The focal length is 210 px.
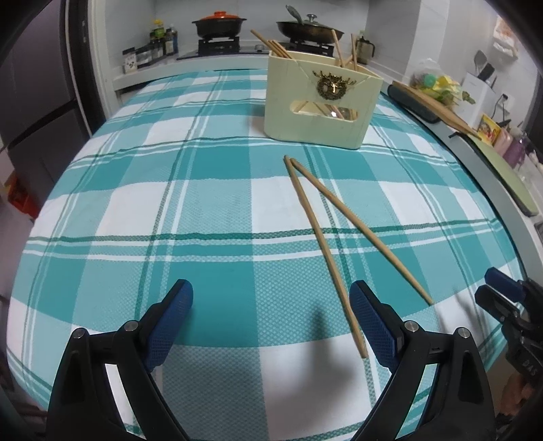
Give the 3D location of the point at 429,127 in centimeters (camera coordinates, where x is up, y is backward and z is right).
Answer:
(27.3, -41.5, 45.0)

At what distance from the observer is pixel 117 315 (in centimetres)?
12.7

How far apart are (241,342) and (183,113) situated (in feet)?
1.289

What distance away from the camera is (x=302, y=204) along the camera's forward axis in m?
0.212

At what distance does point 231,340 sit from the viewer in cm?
13.0

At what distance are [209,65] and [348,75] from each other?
585mm

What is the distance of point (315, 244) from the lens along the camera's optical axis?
0.602 ft

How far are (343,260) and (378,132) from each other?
315 mm

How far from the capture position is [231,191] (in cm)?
21.8

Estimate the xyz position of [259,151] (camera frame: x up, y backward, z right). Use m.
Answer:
(0.097, -0.266, -0.014)

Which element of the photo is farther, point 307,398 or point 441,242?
point 441,242

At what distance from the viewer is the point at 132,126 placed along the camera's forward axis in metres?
0.312

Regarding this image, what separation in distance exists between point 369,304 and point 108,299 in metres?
0.195

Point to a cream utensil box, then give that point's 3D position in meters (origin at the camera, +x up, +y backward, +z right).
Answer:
(321, 101), at (0.160, -0.233, 0.067)

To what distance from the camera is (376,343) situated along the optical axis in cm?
7.4

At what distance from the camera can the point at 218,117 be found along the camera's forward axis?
32.6cm

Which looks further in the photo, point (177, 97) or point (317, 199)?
point (177, 97)

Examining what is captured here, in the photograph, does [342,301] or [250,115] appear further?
[250,115]
